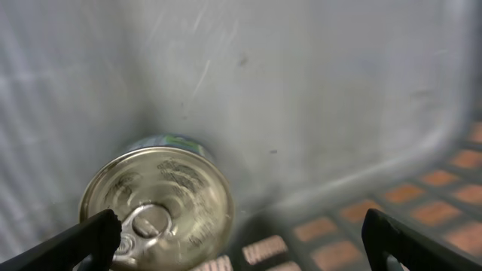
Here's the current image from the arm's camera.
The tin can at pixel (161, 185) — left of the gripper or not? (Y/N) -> Y
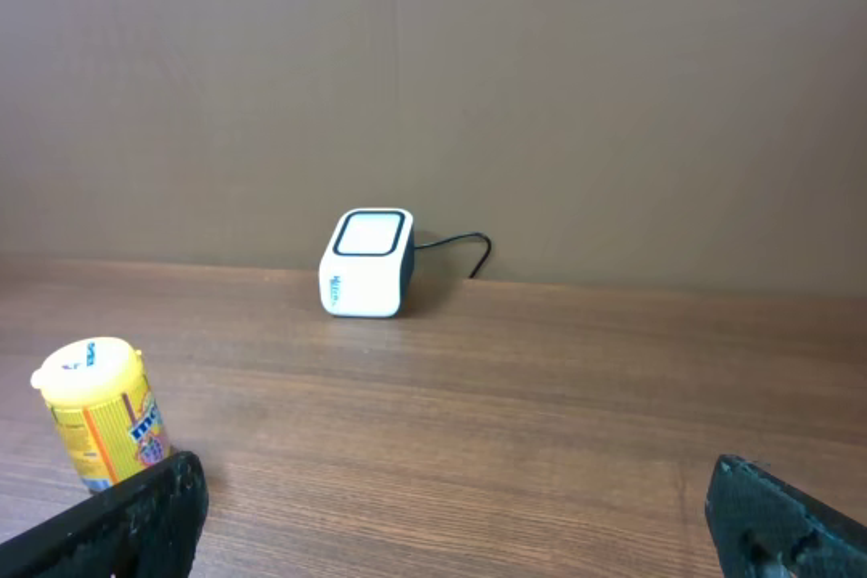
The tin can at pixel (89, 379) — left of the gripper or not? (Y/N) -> Y
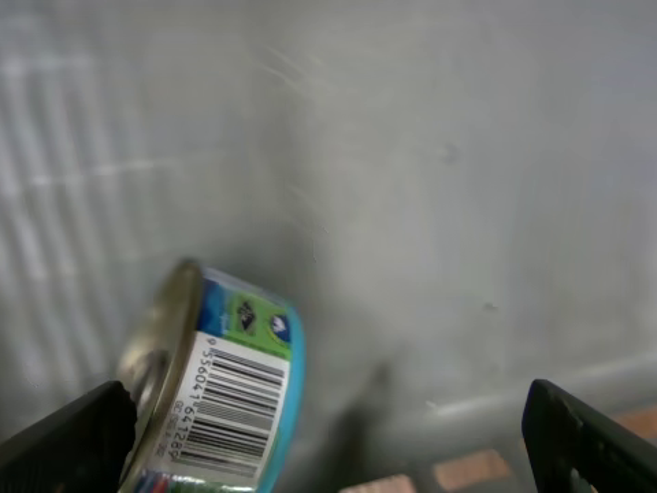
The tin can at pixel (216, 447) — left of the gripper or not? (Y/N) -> Y
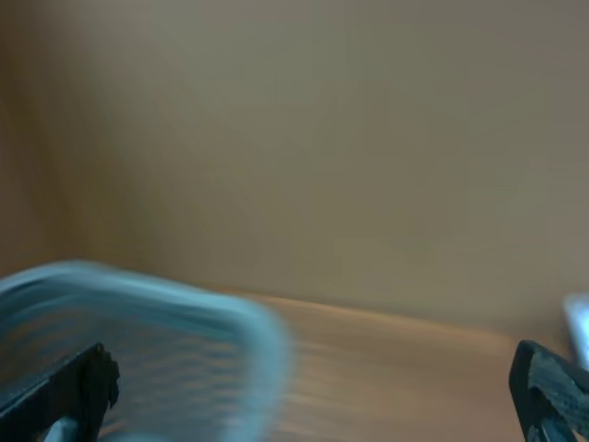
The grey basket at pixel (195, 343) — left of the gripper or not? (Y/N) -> Y
